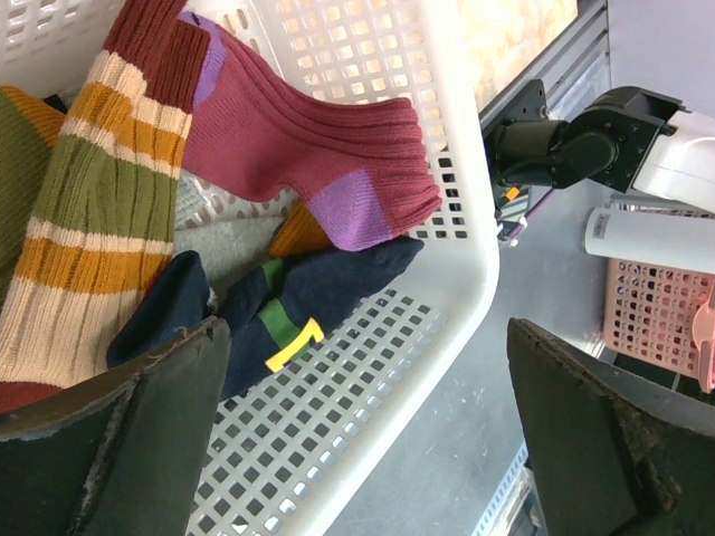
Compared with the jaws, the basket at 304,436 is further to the left in the image.
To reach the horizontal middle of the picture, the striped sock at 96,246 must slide right.
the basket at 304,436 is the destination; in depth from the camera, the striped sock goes farther
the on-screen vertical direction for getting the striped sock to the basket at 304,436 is down
